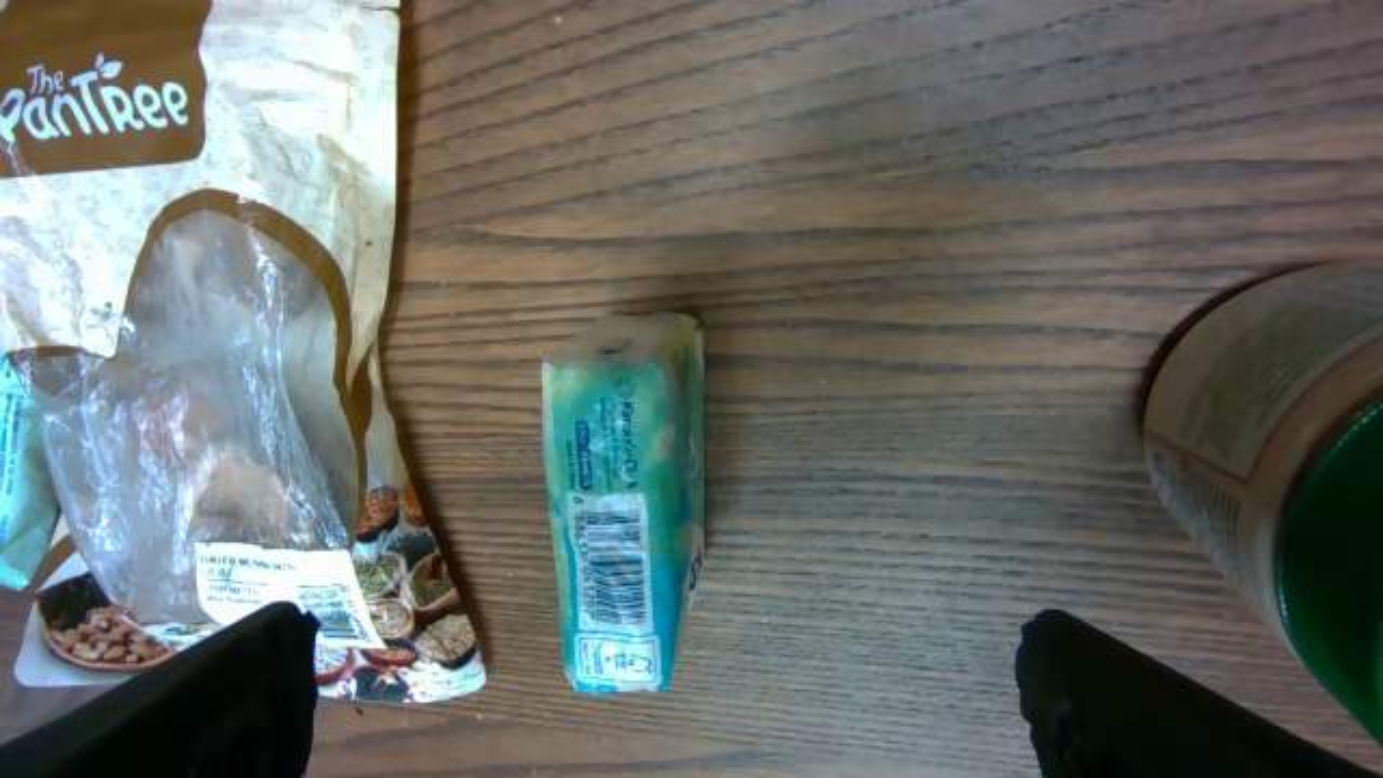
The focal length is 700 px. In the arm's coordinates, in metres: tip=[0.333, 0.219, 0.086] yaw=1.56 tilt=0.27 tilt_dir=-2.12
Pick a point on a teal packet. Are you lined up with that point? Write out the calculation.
Teal packet: pixel (627, 374)
Spot straight below the gripper: (770, 422)
Error right in the image ≈ -0.022 m
Error up in the image ≈ 0.024 m
Image right, in the arm's axes = (cos(yaw), sin(yaw)) = (cos(1.56), sin(1.56)) = (0.011, 1.000)
Image up, in the arm's axes = (-sin(yaw), cos(yaw)) = (-1.000, 0.011)
Move = error right × image right + error up × image up = -0.022 × (0.011, 1.000) + 0.024 × (-1.000, 0.011) = (-0.024, -0.022) m
Target = tip + move = (0.333, 0.219) + (-0.024, -0.022) = (0.309, 0.197) m
Distance to move = √((-0.024)² + (-0.022)²) = 0.033 m
Lined up (within 0.02 m)? 0.033 ≥ 0.02, so no
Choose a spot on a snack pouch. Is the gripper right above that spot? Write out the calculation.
Snack pouch: pixel (199, 111)
Spot straight below the gripper: (770, 422)
Error right in the image ≈ -0.137 m
Error up in the image ≈ 0.075 m
Image right, in the arm's axes = (cos(yaw), sin(yaw)) = (cos(1.56), sin(1.56)) = (0.011, 1.000)
Image up, in the arm's axes = (-sin(yaw), cos(yaw)) = (-1.000, 0.011)
Move = error right × image right + error up × image up = -0.137 × (0.011, 1.000) + 0.075 × (-1.000, 0.011) = (-0.077, -0.136) m
Target = tip + move = (0.333, 0.219) + (-0.077, -0.136) = (0.256, 0.083) m
Distance to move = √((-0.077)² + (-0.136)²) = 0.156 m
Lined up (within 0.02 m)? 0.156 ≥ 0.02, so no
